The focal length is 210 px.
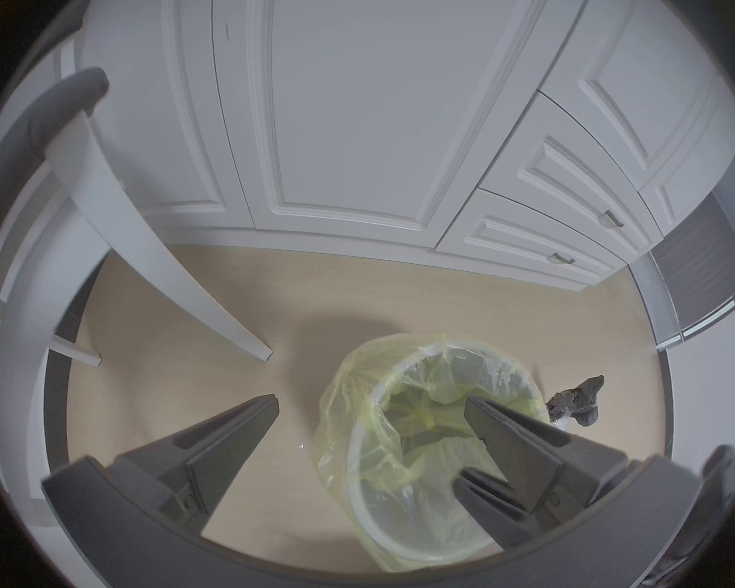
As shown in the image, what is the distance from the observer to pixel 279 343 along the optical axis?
1.291 ft

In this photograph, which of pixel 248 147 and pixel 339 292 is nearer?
pixel 248 147

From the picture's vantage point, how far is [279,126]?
22.4cm

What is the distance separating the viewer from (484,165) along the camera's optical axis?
0.27 m

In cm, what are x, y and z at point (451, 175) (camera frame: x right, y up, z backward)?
(13.4, 19.2, -29.3)

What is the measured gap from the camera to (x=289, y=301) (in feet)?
1.43

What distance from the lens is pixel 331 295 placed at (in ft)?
1.52

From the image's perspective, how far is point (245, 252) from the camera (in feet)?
1.54

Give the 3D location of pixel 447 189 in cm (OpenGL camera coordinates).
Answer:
(13.7, 18.0, -31.8)

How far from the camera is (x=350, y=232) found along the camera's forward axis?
0.42m

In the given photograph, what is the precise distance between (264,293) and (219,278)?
124 millimetres

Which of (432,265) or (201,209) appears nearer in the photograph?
(201,209)

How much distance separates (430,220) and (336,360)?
0.33 m

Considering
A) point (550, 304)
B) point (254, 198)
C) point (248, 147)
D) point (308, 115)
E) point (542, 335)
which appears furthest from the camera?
point (550, 304)

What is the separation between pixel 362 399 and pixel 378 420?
0.072 ft

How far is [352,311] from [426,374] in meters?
0.28

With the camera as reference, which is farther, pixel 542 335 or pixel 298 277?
pixel 542 335

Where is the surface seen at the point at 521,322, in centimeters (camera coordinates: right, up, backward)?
(45.7, -8.5, -52.4)

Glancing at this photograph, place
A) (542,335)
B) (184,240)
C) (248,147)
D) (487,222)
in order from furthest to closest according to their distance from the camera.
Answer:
(542,335), (184,240), (487,222), (248,147)

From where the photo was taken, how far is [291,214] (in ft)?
1.23

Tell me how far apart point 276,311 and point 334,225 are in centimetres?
21.9

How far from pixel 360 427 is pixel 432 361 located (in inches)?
3.56

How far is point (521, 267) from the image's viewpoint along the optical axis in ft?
1.73
